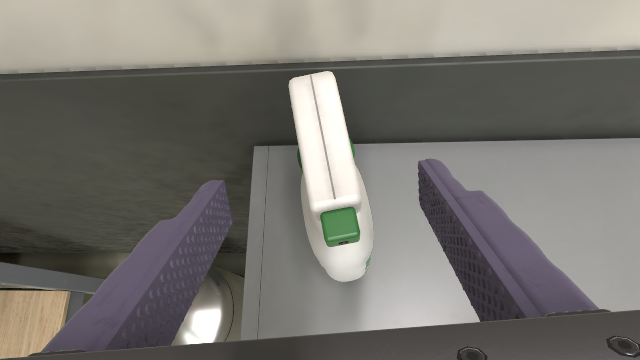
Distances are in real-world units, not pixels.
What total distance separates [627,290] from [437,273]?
0.18m

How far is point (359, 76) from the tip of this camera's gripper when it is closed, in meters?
0.17

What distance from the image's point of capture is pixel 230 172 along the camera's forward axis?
1.930 feet

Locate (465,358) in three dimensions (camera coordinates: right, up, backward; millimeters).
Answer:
(24, -29, -67)

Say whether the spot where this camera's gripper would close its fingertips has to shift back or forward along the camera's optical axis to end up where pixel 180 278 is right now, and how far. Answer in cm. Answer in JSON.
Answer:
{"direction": "back", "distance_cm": 6.5}

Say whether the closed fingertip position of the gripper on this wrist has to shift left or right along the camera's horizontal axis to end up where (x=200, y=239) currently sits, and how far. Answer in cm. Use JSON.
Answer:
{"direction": "left", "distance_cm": 4.9}

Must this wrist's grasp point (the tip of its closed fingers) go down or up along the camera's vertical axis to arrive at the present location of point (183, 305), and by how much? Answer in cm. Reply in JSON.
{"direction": "down", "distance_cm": 3.7}

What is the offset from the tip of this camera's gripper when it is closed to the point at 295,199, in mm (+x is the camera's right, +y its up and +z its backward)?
(-29, -16, -257)

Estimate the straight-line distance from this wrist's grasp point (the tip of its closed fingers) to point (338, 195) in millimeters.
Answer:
28

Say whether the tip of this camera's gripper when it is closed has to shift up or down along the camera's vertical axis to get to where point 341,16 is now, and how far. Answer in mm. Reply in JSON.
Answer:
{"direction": "up", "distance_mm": 123}

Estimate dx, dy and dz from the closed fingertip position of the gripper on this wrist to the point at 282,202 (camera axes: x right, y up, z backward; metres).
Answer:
(-0.044, -0.019, -0.257)

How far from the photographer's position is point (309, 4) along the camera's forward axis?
0.28 m

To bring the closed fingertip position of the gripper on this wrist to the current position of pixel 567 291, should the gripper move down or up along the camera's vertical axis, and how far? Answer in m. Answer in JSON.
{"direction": "down", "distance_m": 0.020}

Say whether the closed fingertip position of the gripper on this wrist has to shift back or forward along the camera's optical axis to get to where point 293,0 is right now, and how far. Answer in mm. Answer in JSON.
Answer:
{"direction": "forward", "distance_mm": 72}

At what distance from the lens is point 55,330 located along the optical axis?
1042mm

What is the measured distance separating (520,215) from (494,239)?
0.36 m

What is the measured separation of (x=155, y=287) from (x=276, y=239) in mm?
330

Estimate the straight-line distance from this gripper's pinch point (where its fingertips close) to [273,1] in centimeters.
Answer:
15.1

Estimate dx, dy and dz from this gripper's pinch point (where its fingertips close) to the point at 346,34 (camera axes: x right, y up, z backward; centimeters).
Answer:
(1.9, 11.6, -10.4)

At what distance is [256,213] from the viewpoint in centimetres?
46.4
